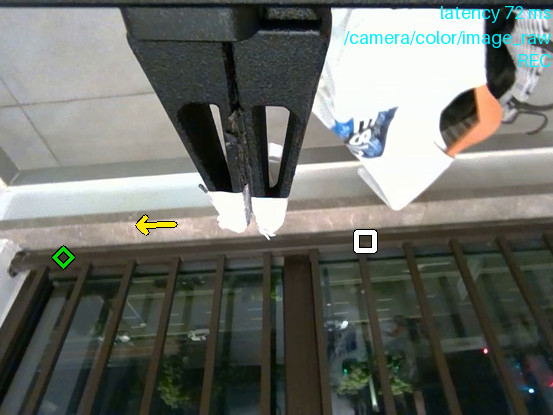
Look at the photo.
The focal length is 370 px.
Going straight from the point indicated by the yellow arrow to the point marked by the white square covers 60.4 cm.
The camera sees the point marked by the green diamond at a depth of 102.6 cm.
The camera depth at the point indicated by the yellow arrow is 99.8 cm.
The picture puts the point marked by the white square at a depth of 99.4 cm.
